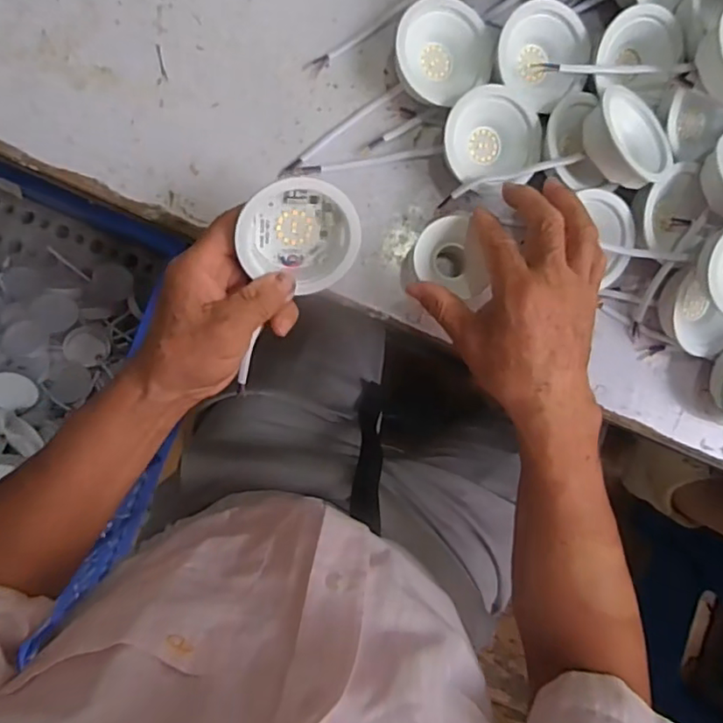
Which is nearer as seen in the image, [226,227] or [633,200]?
[226,227]

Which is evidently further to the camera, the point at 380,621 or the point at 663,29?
the point at 663,29

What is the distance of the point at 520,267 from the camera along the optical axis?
34.1cm

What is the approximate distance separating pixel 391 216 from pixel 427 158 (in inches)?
2.01

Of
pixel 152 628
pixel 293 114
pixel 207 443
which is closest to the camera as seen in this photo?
pixel 152 628

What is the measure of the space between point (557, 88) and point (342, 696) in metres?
0.413

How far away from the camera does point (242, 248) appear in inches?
13.00

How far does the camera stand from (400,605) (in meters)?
0.338

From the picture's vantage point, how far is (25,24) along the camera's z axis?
1.360ft

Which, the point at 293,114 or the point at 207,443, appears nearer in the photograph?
the point at 293,114

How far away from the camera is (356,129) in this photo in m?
0.425

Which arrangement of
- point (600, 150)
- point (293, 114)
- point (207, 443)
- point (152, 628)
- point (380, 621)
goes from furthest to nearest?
point (207, 443), point (293, 114), point (600, 150), point (380, 621), point (152, 628)

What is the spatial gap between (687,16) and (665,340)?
0.741ft

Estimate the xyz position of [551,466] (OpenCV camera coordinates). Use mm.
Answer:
(116, 64, 347)

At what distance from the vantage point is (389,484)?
1.930 feet

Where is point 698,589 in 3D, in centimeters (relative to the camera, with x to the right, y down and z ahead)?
(59.5, 40.2, 99.8)

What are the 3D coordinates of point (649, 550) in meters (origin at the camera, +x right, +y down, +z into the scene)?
(0.521, 0.341, 1.027)

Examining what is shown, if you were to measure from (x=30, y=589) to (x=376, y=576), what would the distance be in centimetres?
21.2

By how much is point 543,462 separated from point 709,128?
28.6 centimetres

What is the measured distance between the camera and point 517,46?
39.3 cm

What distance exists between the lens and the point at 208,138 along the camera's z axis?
1.390ft

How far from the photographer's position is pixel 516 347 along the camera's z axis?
13.28 inches

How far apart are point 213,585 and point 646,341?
35.1 centimetres
